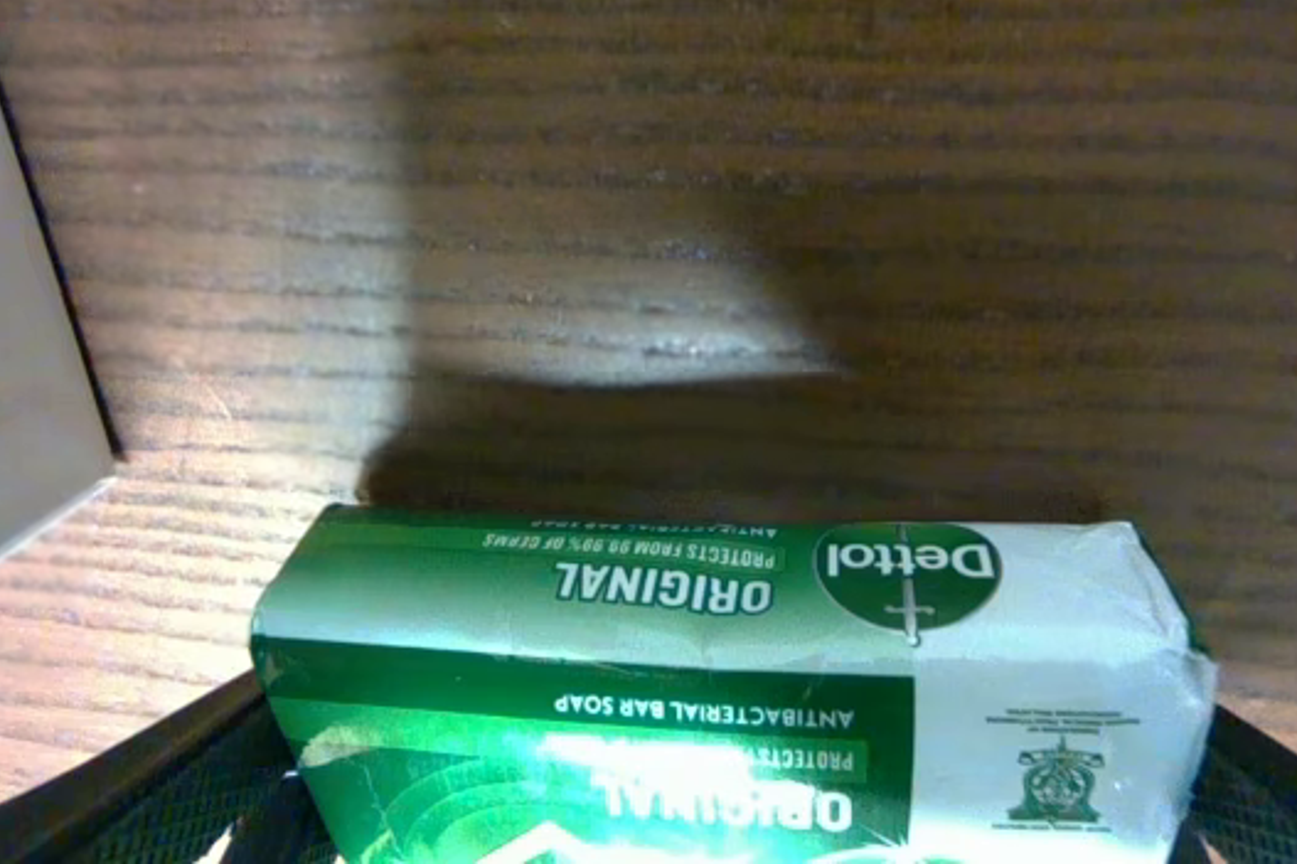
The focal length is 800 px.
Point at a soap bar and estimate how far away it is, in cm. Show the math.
Location: (724, 668)
Opposite edges: (262, 685), (1214, 685)
Apparent span = 1214 - 262 = 952 px
Actual span ≈ 8.4 cm
Depth = focal length × actual span / apparent span = 800 × 8.4 / 952 = 7.1 cm
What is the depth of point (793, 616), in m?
0.069
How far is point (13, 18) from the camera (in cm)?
7.5
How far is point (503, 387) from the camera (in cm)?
8.7
